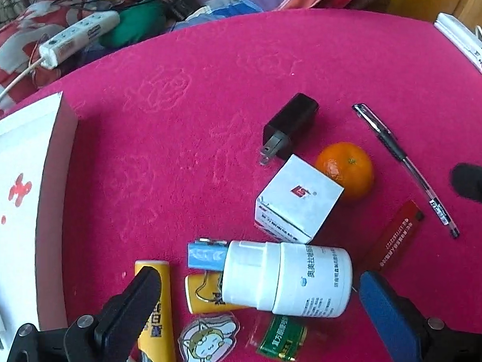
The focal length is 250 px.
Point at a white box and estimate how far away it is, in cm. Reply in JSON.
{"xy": [298, 199], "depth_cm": 11.3}
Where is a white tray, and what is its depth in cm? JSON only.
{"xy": [51, 191], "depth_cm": 13.1}
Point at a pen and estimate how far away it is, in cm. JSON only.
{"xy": [395, 147], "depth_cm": 17.6}
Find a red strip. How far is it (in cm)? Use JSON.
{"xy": [396, 237], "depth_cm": 14.7}
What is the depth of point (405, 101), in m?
0.204
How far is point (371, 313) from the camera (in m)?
0.090
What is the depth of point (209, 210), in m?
0.158
